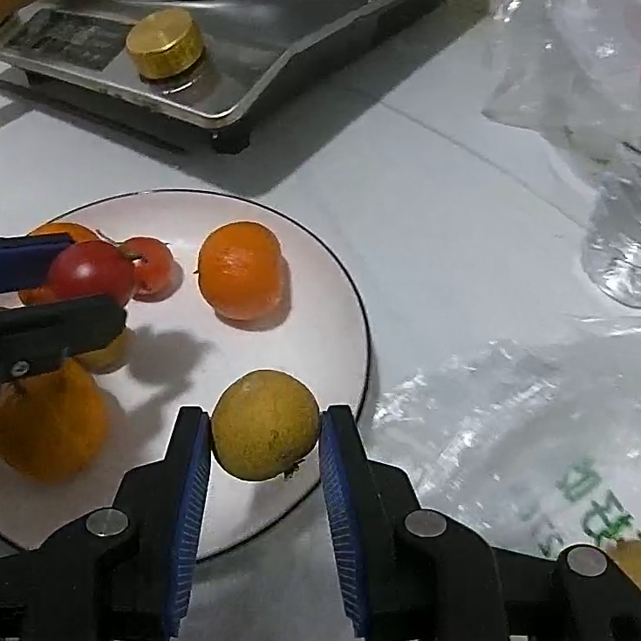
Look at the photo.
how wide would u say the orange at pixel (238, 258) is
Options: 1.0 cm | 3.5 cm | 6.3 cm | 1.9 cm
3.5 cm

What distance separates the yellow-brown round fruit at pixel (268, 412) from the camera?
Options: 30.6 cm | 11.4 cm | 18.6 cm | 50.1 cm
11.4 cm

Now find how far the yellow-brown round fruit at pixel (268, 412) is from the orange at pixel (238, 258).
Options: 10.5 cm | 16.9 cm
10.5 cm

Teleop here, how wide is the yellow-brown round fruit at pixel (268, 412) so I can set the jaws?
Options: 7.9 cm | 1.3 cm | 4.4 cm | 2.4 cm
2.4 cm

